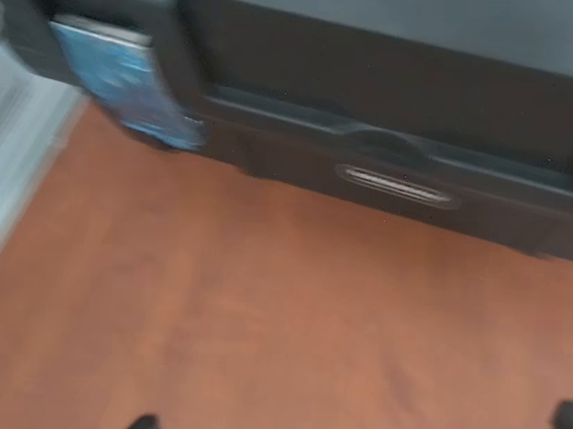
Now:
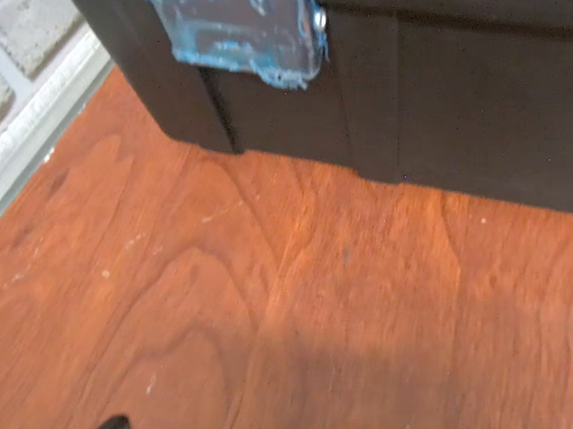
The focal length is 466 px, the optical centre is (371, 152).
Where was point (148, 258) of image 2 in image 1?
[121, 213]
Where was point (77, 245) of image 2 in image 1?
[79, 202]
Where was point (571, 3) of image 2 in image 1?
[290, 140]
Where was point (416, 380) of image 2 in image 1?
[259, 286]
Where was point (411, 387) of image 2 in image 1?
[255, 289]
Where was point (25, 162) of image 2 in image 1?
[40, 137]
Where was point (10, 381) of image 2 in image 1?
[48, 277]
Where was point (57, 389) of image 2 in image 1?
[74, 282]
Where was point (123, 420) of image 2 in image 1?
on the gripper
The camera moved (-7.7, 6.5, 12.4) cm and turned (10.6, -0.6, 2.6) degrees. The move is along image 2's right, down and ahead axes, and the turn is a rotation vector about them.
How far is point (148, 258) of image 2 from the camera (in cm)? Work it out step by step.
Match in image 1: (121, 213)
Lens distortion: small, but non-square pixels can throw off triangulation
Depth ≈ 18.3 cm
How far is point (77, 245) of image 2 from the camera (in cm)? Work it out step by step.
Match in image 1: (79, 202)
Lens distortion: small
Corrected for the turn = (79, 202) rotated by (-10.6, 0.6, -2.6) degrees = (79, 305)
Parallax in y = 305 - 245 = 60 px
Pixels from centre = 305 - 152 = 153 px
Depth = (focal length · move down - pixels from centre · move ahead) / parallax = (466 · 6.5 - 153 · 12.4) / 60 = (3029 - 1897.2) / 60 = 1131.8 / 60 = 18.9 cm
